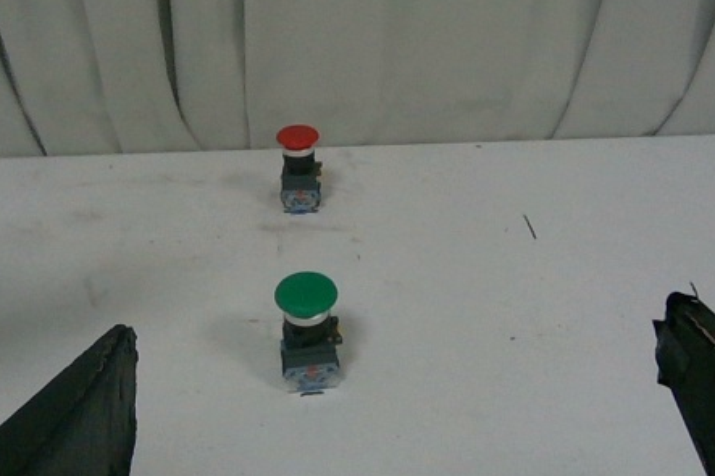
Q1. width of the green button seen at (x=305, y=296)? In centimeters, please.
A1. 3.5

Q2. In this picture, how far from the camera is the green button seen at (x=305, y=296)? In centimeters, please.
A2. 38.5

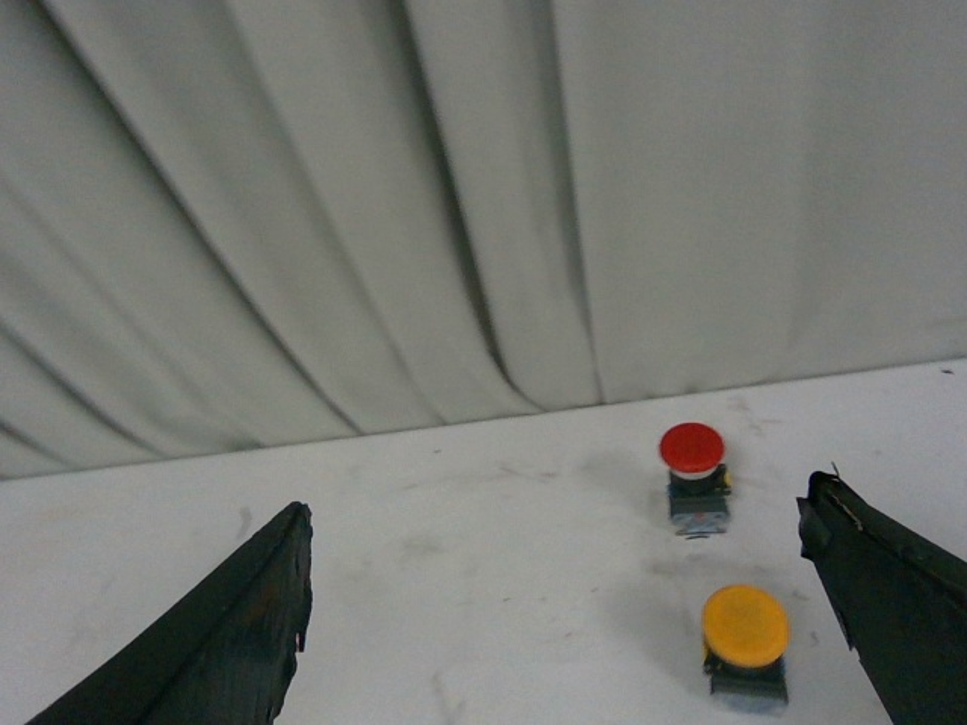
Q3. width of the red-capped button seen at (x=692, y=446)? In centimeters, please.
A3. 3.7

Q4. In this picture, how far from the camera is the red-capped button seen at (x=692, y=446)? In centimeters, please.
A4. 35.8

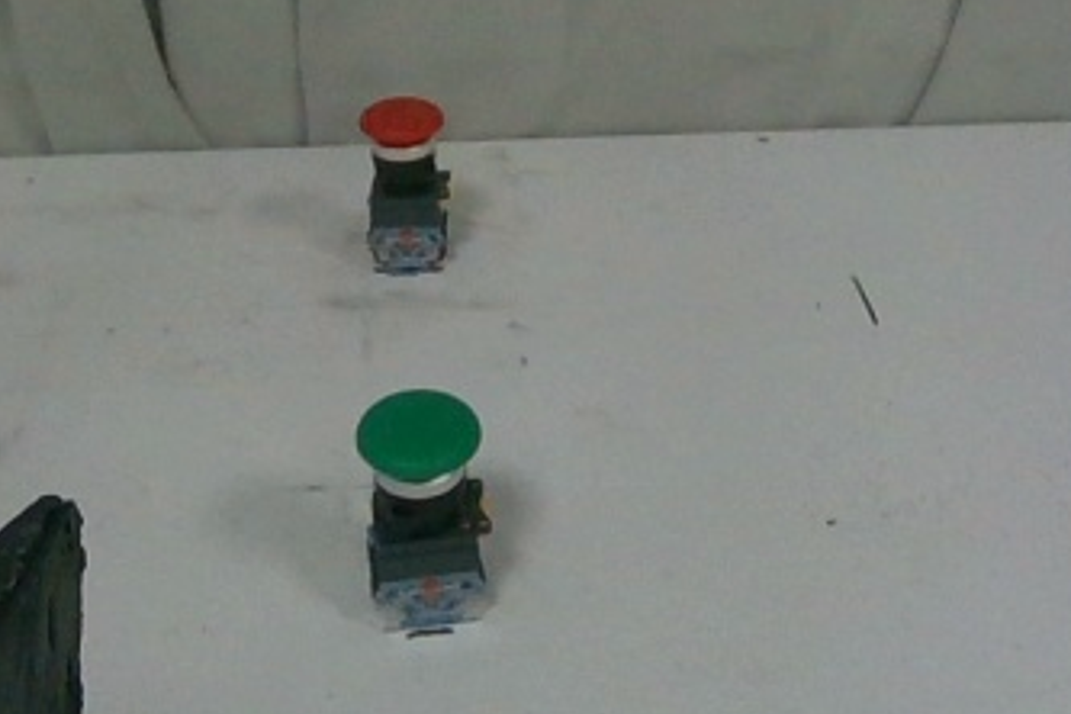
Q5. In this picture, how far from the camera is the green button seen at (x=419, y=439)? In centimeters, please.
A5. 38.4

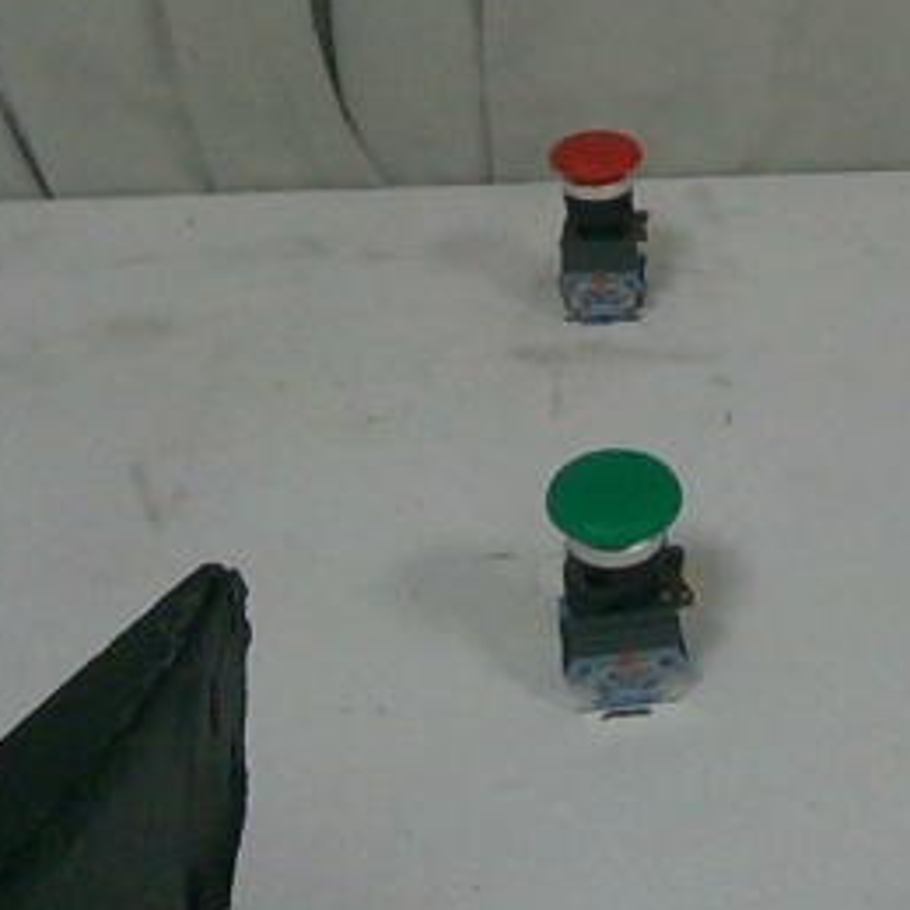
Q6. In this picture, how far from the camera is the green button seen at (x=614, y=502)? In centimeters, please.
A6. 38.4

